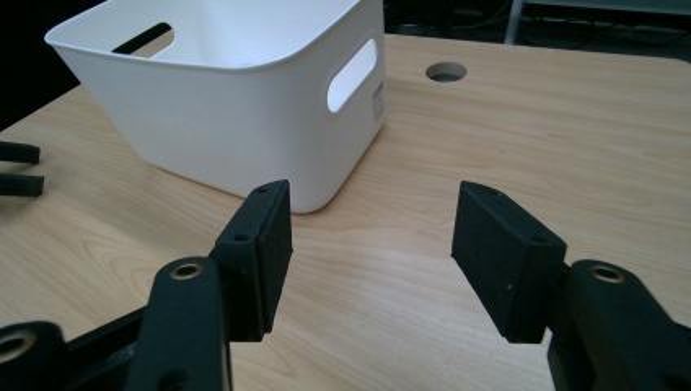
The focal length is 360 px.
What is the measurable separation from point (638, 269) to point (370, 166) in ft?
0.72

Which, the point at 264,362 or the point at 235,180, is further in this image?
the point at 235,180

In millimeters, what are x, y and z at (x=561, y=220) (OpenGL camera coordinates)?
(169, -20, -275)

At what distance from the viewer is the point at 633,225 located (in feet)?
0.87

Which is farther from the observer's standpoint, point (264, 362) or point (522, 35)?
point (522, 35)

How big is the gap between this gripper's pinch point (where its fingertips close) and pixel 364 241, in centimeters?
17.8

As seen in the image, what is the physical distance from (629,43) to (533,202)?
1.89 meters

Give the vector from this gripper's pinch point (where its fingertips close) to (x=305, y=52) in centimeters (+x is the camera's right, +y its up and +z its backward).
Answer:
(-3.2, 9.1, -9.7)

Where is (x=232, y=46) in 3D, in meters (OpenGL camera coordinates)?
(-0.138, 0.183, -0.433)

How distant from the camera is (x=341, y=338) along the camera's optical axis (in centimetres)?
23.8

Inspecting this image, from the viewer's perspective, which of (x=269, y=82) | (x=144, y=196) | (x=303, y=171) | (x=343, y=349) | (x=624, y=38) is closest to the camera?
(x=269, y=82)

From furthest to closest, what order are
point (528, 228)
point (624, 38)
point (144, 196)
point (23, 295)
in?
point (624, 38)
point (144, 196)
point (23, 295)
point (528, 228)

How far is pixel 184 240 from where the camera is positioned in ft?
1.04

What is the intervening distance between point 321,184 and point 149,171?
226 mm

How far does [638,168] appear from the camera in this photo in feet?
0.98

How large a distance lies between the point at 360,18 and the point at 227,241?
0.23 metres

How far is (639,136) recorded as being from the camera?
1.065ft

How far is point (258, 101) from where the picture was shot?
219mm

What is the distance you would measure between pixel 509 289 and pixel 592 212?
0.838ft

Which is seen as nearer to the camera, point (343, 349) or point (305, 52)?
point (305, 52)

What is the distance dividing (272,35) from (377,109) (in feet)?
0.53

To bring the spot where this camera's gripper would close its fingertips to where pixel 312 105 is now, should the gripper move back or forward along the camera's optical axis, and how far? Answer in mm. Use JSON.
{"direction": "forward", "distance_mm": 123}

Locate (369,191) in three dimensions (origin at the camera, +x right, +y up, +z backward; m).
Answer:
(0.022, 0.003, -0.324)

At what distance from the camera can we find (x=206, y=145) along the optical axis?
0.28m

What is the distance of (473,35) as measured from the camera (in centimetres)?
182.1

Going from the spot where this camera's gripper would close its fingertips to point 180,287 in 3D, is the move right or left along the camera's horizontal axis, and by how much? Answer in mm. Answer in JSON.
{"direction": "left", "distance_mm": 38}

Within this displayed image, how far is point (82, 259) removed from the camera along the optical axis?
319mm
